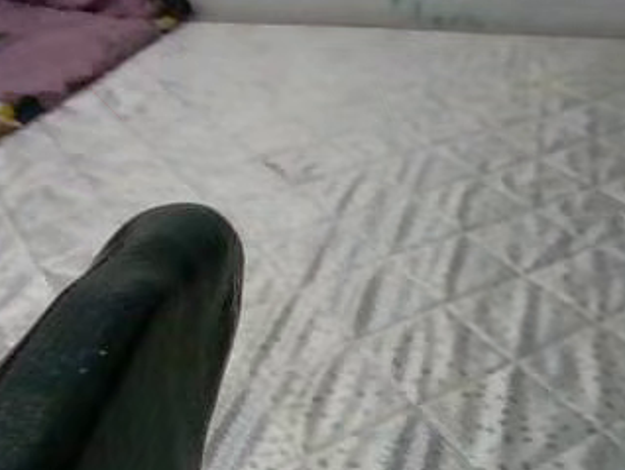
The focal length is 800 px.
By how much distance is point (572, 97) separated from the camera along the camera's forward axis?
3.667 ft

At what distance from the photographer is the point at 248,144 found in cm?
107.0

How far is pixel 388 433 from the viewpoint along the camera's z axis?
61.0 cm

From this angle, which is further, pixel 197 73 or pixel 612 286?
pixel 197 73

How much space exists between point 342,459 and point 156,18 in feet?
3.555

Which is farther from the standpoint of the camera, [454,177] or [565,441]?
[454,177]

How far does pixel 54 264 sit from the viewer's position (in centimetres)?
87.1

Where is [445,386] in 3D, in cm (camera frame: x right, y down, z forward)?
(10.8, 12.3, 64.5)

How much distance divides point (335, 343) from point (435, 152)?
0.383 metres

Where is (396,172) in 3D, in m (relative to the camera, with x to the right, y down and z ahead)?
(0.102, -0.076, 0.965)

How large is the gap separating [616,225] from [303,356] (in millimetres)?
373

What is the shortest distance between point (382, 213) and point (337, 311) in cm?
17.9

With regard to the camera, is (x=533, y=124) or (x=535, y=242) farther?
(x=533, y=124)

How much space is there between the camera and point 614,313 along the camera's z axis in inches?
27.55

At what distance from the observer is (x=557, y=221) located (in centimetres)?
84.1

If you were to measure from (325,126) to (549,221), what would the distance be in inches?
14.68

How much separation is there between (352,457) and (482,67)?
32.06 inches

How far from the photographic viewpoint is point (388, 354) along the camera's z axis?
68.5 cm

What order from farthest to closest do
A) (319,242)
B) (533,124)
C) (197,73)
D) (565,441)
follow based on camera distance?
(197,73) > (533,124) > (319,242) > (565,441)

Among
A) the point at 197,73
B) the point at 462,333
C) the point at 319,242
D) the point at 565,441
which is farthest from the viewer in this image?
the point at 197,73

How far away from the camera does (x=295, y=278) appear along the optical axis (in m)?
0.797

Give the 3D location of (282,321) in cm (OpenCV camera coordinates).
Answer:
(-2.6, 7.8, 74.1)

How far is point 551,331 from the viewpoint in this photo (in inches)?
27.18
